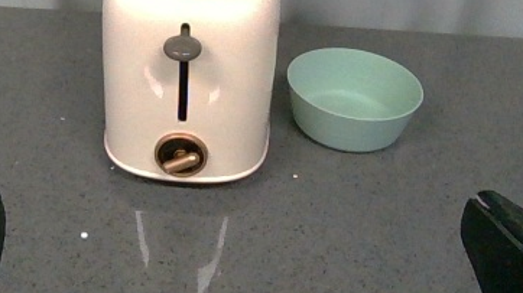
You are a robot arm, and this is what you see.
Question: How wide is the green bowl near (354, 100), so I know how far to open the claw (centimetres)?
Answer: 11.3

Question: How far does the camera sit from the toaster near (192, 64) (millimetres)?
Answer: 381

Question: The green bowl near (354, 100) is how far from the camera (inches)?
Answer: 22.2

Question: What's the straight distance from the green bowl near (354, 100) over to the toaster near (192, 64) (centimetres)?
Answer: 24.6

